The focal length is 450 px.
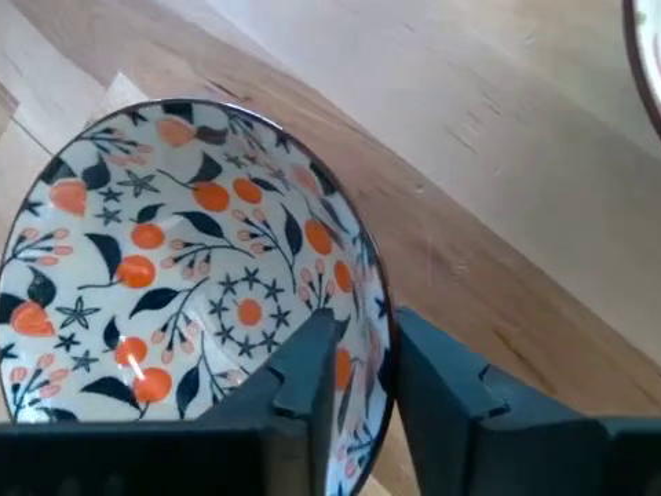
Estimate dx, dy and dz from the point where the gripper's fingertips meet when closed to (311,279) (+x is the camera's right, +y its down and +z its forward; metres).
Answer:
(-0.015, -0.009, 0.029)

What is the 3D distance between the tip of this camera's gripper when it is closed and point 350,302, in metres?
0.013

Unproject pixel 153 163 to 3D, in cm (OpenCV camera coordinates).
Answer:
(-5.5, -2.6, 13.7)

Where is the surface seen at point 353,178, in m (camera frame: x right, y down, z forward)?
(0.008, -0.024, 0.156)

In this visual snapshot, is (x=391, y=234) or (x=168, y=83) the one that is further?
(x=168, y=83)

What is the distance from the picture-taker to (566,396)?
5.27 inches

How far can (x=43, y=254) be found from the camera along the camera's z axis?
0.144 meters

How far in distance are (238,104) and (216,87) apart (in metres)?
0.012

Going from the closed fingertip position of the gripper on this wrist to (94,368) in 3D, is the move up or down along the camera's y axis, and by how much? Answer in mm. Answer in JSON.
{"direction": "down", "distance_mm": 22}

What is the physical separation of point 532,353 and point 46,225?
15.9 cm

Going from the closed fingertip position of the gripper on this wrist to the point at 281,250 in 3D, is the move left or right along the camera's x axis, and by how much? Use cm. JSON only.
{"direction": "left", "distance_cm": 2.5}

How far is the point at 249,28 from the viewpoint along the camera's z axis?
169 millimetres

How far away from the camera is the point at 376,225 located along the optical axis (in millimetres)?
153

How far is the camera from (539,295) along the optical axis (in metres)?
0.137

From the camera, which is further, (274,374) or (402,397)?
(402,397)

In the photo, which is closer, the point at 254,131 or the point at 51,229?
the point at 254,131

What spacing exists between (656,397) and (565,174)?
6.9 cm

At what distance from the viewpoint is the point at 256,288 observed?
0.151 meters

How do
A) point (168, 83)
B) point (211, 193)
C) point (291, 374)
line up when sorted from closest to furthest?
point (291, 374) < point (211, 193) < point (168, 83)

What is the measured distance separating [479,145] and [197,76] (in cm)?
11.2

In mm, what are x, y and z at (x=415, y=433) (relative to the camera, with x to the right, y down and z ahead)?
(16, 35, 85)

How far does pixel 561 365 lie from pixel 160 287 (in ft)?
0.434

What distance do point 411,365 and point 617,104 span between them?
105 mm

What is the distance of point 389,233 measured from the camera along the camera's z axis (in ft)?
0.497

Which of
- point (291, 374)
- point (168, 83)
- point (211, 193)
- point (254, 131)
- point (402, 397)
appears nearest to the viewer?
point (291, 374)

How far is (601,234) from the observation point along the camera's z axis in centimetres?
13.2

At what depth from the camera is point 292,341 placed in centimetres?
8.4
